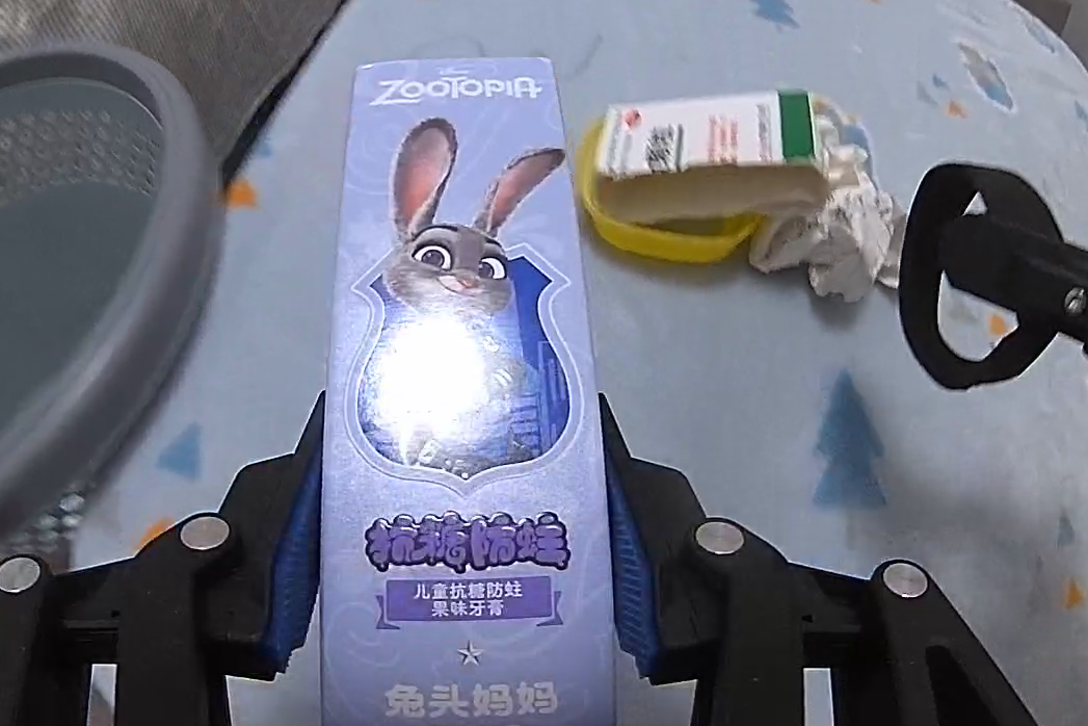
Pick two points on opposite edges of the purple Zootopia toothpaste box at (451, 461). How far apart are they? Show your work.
True size ≈ 4.3 cm
Endpoints: (323, 464), (603, 458)
Apparent size = √((603 − 323)² + (464 − 458)²) = 280 px
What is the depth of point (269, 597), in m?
0.07
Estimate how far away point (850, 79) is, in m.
0.32
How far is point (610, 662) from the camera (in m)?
0.08
